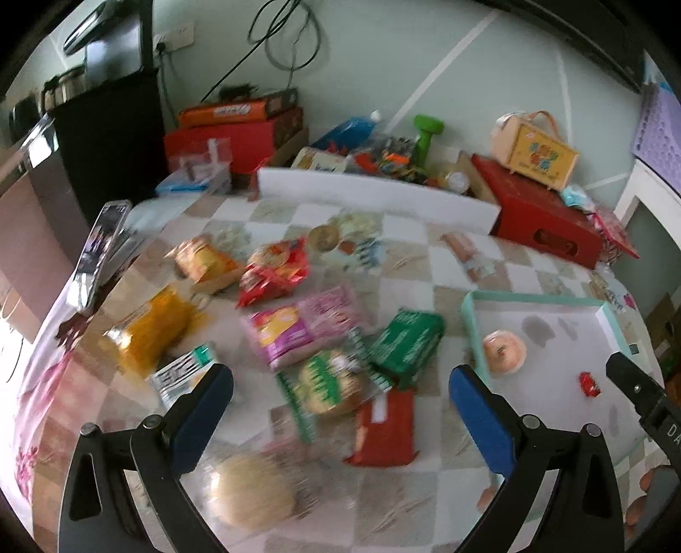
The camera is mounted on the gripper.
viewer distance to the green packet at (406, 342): 0.201 m.
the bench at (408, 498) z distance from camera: 0.147 m.
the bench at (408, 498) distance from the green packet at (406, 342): 0.127 m.
